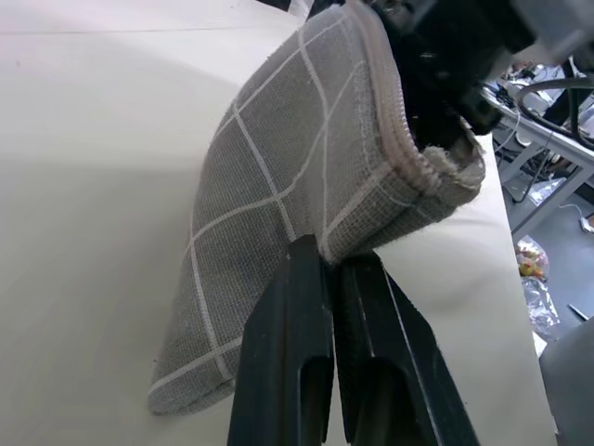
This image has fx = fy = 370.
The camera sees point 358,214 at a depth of 68mm.
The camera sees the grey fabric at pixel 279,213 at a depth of 113mm.
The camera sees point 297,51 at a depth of 134mm.
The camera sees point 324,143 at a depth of 99mm.
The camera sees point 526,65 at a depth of 140mm.
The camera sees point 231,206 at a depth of 124mm.
